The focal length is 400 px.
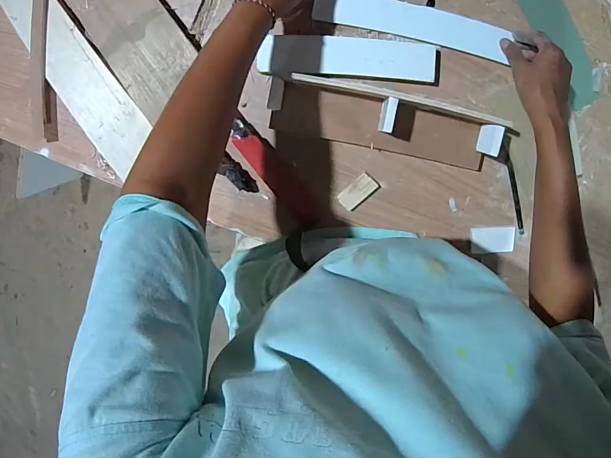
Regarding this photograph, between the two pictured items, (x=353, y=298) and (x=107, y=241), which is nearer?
(x=107, y=241)

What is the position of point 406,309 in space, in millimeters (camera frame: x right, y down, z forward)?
(73, 59, 284)

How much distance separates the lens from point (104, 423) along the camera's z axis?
157 mm

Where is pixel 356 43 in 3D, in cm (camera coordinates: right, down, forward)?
(5.5, -21.0, 41.7)

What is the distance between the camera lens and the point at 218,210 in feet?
1.642

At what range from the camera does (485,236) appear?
0.478 metres

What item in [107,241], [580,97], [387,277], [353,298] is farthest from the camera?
[580,97]

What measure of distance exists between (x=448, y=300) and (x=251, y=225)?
27.6cm

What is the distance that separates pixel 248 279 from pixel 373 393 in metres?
0.257

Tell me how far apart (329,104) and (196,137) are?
0.192 m

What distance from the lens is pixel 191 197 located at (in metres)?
0.291

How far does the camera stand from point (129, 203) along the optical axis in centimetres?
25.7

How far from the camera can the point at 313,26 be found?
42.5 cm

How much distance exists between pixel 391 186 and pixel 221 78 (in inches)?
10.03

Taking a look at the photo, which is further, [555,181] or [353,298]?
[555,181]

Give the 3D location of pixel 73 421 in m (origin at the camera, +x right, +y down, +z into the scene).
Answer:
(-0.115, 0.093, 0.155)

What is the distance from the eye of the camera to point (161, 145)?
283 millimetres

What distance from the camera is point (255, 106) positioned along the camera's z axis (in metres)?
0.463

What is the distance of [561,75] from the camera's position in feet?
1.048

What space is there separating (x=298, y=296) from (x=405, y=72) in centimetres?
28.4

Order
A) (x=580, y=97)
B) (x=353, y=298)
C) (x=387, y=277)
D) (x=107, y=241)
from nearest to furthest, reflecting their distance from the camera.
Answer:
(x=107, y=241) < (x=353, y=298) < (x=387, y=277) < (x=580, y=97)

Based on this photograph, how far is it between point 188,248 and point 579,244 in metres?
0.342

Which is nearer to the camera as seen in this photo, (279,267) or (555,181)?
(555,181)
